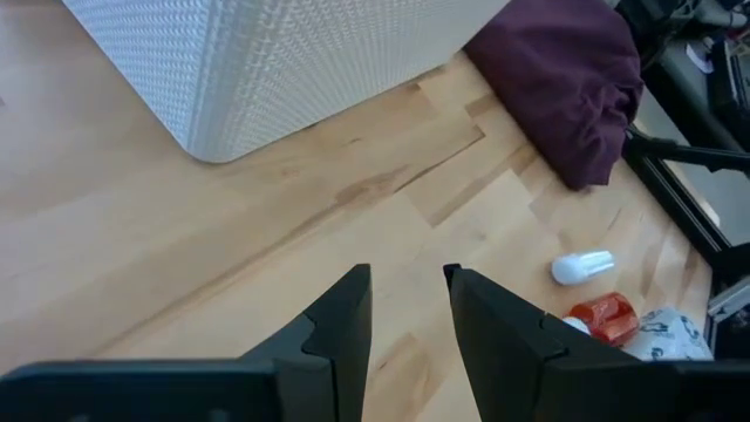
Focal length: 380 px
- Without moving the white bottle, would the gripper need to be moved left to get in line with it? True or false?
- false
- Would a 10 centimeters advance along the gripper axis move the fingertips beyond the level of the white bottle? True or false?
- false
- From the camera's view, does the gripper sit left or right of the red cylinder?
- left
